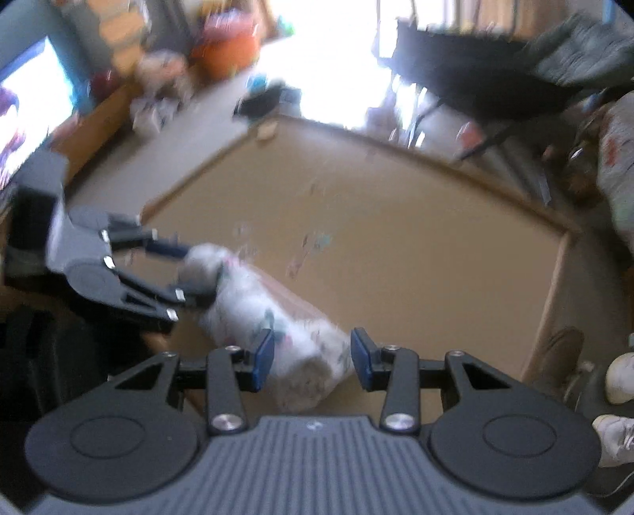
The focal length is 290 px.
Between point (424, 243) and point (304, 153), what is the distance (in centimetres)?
21.5

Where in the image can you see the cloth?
(285, 329)

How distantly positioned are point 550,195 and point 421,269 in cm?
101.5

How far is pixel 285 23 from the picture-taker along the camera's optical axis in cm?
223.5

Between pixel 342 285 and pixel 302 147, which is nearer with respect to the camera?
pixel 342 285

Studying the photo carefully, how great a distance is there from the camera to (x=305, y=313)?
10.15 inches

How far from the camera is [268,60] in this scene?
195.2cm

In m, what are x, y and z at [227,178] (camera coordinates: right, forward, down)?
(-0.122, 0.389, -0.124)

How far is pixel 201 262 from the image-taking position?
238 millimetres

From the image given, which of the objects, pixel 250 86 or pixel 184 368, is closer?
pixel 184 368

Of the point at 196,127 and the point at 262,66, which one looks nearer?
the point at 196,127

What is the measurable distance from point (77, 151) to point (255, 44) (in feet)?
5.045

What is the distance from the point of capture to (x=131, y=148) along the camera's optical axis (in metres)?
1.549

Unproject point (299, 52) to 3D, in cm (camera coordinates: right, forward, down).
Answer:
(-11.8, 194.6, -175.4)

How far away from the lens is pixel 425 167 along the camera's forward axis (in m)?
0.343

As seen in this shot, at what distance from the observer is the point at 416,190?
32.2 centimetres

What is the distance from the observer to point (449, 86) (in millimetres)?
557

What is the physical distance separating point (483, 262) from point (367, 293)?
0.407 feet
